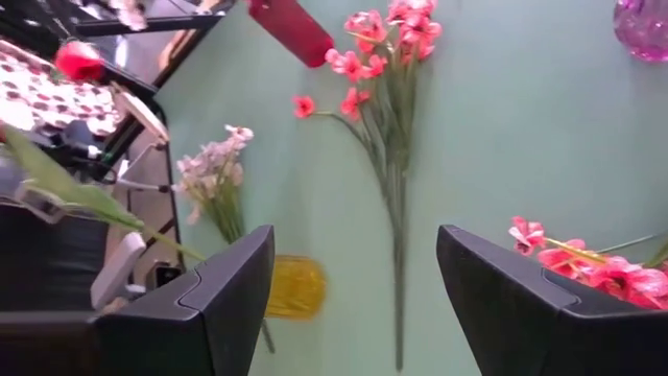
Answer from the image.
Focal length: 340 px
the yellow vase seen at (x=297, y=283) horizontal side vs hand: left
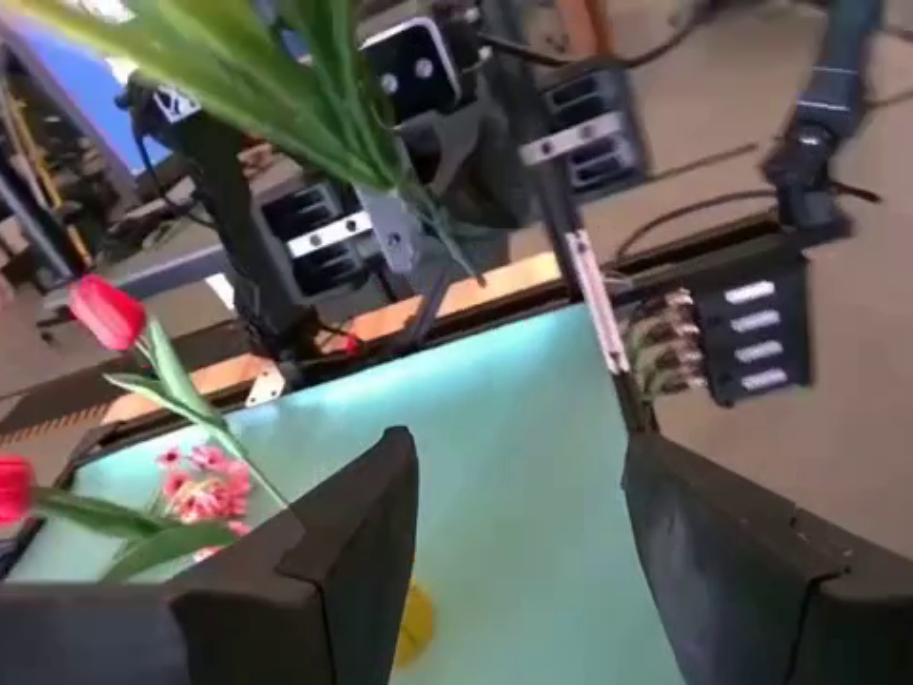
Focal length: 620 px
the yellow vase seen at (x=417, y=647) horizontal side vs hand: left
